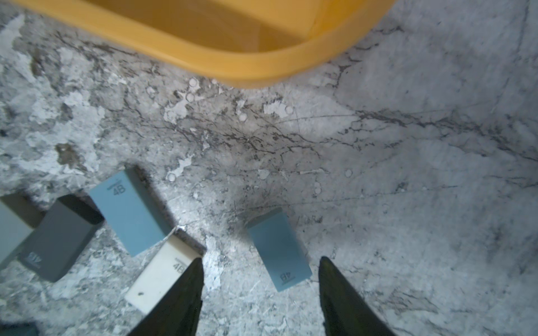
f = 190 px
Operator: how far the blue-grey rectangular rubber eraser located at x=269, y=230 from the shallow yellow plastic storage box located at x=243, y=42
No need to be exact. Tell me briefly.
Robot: Roughly 10 centimeters.
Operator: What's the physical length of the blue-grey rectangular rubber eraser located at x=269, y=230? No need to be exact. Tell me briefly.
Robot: close to 5 centimeters
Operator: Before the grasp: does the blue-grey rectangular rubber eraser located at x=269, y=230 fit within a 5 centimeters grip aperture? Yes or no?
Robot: yes
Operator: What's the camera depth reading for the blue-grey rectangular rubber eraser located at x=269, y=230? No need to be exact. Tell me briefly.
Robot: Maybe 11 centimeters.
